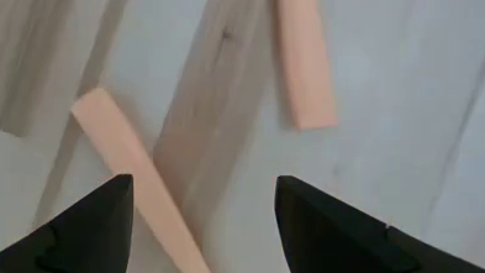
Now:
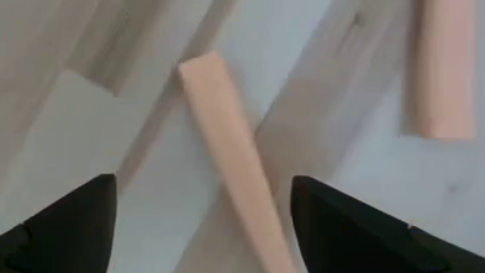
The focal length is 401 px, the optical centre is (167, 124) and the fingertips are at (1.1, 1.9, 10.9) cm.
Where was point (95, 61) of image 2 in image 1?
[1, 110]
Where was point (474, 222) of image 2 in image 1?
[364, 200]
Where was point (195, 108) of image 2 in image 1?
[94, 142]
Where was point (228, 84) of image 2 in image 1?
[119, 114]
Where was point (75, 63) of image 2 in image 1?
out of view
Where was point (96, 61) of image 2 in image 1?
[2, 109]
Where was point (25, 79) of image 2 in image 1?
out of view
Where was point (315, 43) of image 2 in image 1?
[192, 62]
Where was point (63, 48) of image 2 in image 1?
out of view
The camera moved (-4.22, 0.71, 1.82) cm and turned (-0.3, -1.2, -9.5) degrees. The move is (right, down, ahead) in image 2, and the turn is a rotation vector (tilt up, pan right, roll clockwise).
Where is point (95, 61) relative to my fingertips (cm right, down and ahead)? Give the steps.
In image 1: (1, 110)
Lens distortion: small
Corrected for the turn = (1, 110) rotated by (0.3, 1.2, 9.5) degrees = (15, 82)
Disparity in x = 15 - 95 = -80 px
Pixels from centre = 15 - 167 = -152 px
Depth = (focal length · move right - pixels from centre · move ahead) / disparity = (401 · (-4.22) - (-152) · 1.82) / (-80) = (-1692.22 - (-276.64)) / (-80) = -1415.58 / (-80) = 17.7 cm
Right of the camera = (x - centre x) · depth / focal length = (95 - 167) · 17.7 / 401 = -3.2 cm
Down from the camera = (y - centre y) · depth / focal length = (61 - 124) · 17.7 / 401 = -2.8 cm
Offset = (right, down, depth) - fingertips = (-3.2, -2.8, 17.7) - (1.1, 1.9, 10.9) = (-4.3, -4.7, 6.8) cm
Between the fingers? no
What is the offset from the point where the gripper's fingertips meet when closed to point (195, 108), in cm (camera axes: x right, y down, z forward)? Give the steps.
In image 1: (94, 142)
Lens distortion: small
Corrected for the turn = (94, 142) rotated by (0.3, 1.2, 9.5) degrees = (101, 128)
Disparity in x = 101 - 195 = -94 px
Pixels from centre = 101 - 167 = -66 px
Depth = (focal length · move right - pixels from centre · move ahead) / disparity = (401 · (-4.22) - (-66) · 1.82) / (-94) = (-1692.22 - (-120.12)) / (-94) = -1572.1 / (-94) = 16.7 cm
Right of the camera = (x - centre x) · depth / focal length = (195 - 167) · 16.7 / 401 = 1.2 cm
Down from the camera = (y - centre y) · depth / focal length = (108 - 124) · 16.7 / 401 = -0.7 cm
Offset = (right, down, depth) - fingertips = (1.2, -0.7, 16.7) - (1.1, 1.9, 10.9) = (0.1, -2.6, 5.8) cm
Between the fingers? no
